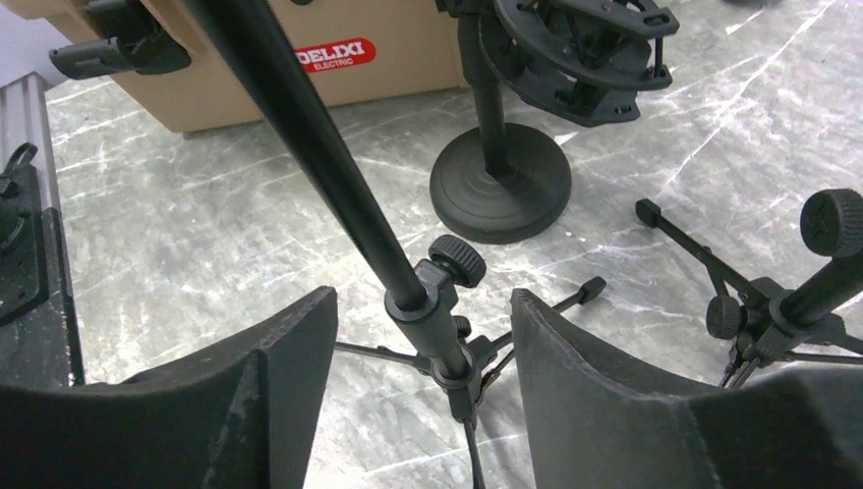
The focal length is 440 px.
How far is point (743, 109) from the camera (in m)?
0.35
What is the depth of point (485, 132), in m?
0.30
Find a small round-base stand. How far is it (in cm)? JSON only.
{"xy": [502, 173], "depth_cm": 33.4}
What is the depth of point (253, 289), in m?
0.35
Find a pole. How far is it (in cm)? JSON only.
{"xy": [241, 25], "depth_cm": 6.2}
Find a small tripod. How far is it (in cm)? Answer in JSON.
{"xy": [783, 318], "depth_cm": 20.0}
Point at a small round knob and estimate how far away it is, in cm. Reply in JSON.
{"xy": [831, 216], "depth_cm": 13.8}
